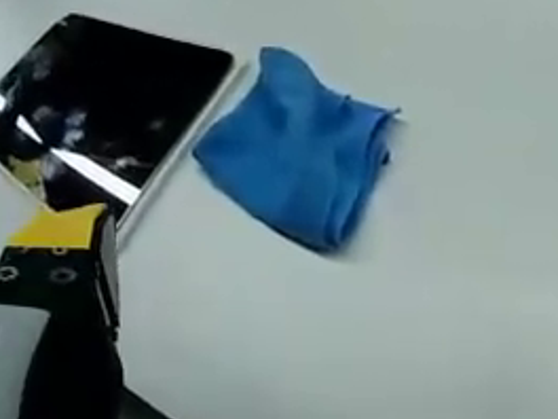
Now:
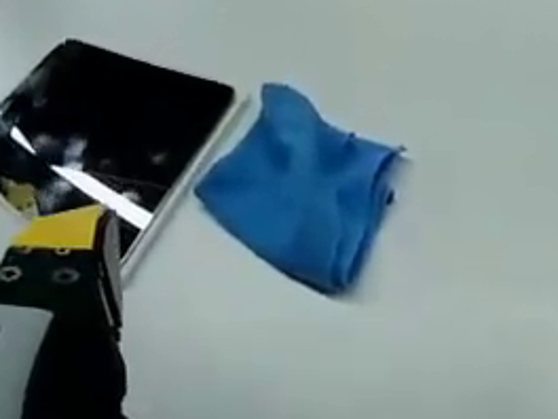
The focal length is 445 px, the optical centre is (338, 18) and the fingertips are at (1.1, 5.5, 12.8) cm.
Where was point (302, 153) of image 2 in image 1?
[299, 116]
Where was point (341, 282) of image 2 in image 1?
[334, 240]
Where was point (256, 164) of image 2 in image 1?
[254, 125]
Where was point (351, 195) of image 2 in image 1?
[348, 156]
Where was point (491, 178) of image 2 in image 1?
[486, 143]
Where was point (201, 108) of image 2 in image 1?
[200, 75]
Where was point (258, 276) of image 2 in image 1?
[253, 236]
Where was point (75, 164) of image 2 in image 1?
[75, 131]
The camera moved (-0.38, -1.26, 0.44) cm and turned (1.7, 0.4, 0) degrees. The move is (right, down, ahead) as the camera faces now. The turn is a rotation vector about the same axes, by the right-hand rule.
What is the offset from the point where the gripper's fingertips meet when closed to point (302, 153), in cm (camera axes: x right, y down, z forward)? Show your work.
In image 1: (299, 116)
Lens distortion: too large to triangulate
Estimated depth: about 23.0 cm
Right of the camera: about -1.9 cm
Down from the camera: about 7.2 cm
From the fingertips = (right, down, depth) - fingertips = (-1.9, 7.2, 23.0) - (1.1, 5.5, 12.8) = (-3.0, 1.7, 10.2) cm
Between the fingers? no
